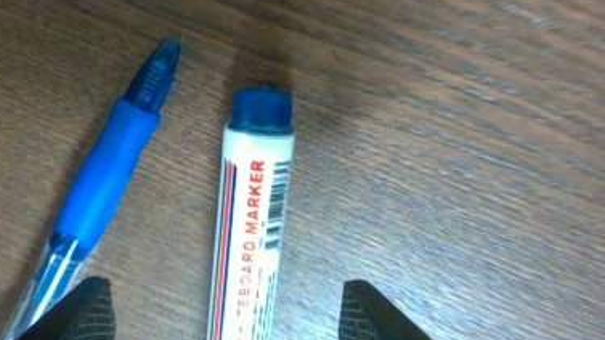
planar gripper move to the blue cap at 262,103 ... Right: 7 millimetres and up: 26 millimetres.
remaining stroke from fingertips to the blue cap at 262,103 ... 31 millimetres.
